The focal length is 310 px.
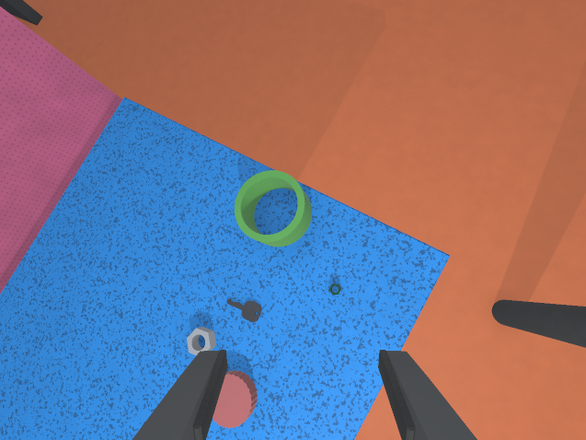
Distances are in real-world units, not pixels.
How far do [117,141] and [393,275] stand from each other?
504mm

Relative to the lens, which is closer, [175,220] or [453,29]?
[175,220]

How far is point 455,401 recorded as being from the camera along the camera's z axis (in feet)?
3.545

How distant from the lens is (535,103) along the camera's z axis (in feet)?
4.024

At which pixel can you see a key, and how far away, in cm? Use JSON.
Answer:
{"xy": [247, 309], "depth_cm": 41.1}

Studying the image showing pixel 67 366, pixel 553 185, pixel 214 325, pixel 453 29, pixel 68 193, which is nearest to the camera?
pixel 214 325

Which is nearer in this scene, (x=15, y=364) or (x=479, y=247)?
(x=15, y=364)

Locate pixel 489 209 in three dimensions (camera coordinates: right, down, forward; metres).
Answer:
(0.761, -0.041, 1.185)

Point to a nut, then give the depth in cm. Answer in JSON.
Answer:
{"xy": [332, 292], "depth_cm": 38.5}

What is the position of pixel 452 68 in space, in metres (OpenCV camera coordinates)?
(0.697, -0.663, 1.341)

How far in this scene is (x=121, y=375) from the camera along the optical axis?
1.439 ft

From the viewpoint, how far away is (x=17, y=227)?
1.993 feet

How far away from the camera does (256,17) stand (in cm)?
167.1

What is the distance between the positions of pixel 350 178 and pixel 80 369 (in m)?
1.133

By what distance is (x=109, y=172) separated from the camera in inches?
20.66

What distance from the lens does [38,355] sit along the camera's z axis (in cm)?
48.0

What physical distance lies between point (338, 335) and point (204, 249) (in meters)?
0.223

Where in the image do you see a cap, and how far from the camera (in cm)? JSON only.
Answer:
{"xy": [235, 399], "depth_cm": 37.4}

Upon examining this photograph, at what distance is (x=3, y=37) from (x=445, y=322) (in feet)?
4.540

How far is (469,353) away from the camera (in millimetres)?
1101
